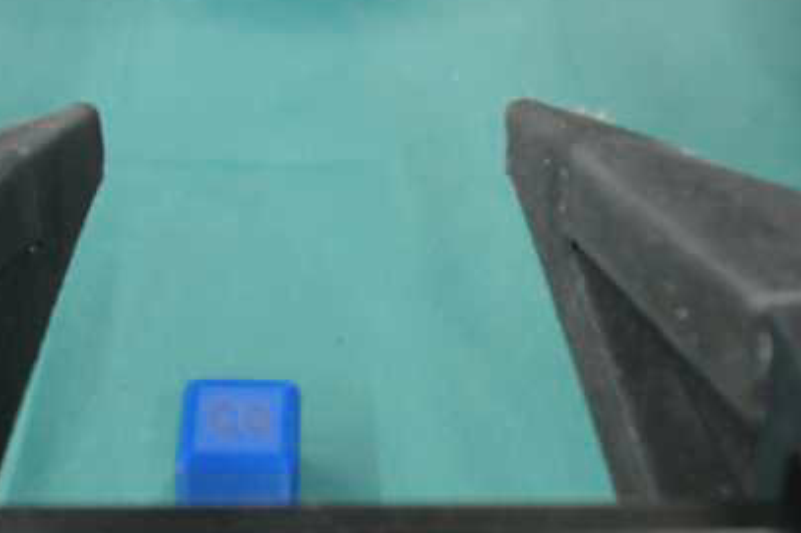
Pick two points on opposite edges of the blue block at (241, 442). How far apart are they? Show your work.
Real size: about 3.8 cm
Opposite edges: (180, 442), (298, 442)
Apparent size = 298 - 180 = 118 px
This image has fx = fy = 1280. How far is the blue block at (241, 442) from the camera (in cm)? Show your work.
Distance from the camera = focal length * real size / apparent size = 1280 * 3.8 / 118 = 41.2 cm
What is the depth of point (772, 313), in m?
0.094
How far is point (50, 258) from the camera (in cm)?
14.1
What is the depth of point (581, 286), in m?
0.139
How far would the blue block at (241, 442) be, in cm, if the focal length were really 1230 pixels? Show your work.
Distance from the camera = focal length * real size / apparent size = 1230 * 3.8 / 118 = 39.6 cm
